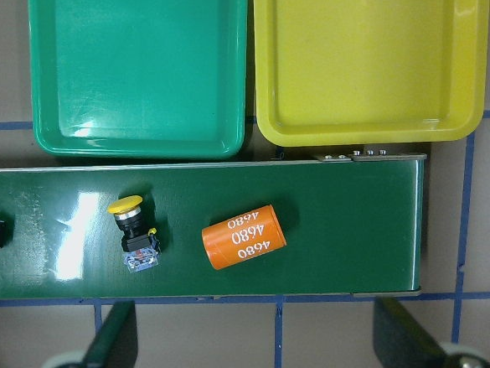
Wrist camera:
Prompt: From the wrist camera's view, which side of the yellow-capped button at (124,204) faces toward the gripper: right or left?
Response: right

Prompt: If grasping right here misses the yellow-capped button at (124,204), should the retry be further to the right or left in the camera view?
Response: left

